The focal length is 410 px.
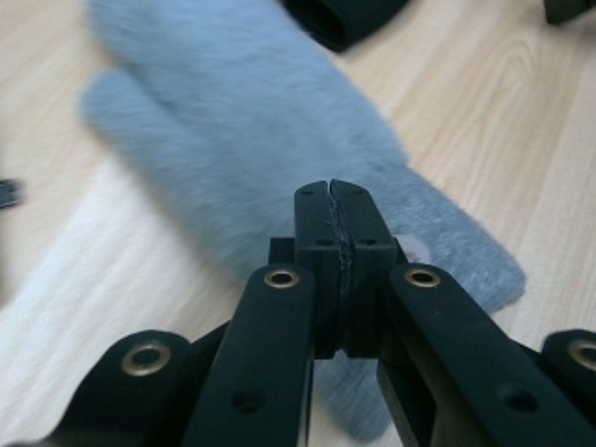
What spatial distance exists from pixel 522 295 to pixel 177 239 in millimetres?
138

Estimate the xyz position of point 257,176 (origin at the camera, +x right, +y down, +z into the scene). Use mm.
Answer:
(-15, -18, 156)

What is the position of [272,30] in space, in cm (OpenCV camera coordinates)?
(-1.2, -8.9, 18.7)

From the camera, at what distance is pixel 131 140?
165 mm

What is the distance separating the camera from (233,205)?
0.149m

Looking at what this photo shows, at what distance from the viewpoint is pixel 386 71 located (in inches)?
8.06

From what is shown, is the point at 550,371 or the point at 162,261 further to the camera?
the point at 162,261

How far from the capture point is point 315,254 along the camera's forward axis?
0.084 metres

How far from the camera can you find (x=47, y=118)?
0.172 m

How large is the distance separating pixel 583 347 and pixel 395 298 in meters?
0.029

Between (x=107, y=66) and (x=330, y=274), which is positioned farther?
(x=107, y=66)

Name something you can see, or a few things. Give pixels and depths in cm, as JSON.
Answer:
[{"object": "mitten", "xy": [233, 120], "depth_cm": 16.6}]

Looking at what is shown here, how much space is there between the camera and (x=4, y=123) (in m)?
0.168

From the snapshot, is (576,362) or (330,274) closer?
(576,362)

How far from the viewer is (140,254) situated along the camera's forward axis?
152mm

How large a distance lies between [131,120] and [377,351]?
13.8cm

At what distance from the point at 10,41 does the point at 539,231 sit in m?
0.254

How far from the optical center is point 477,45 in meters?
0.221
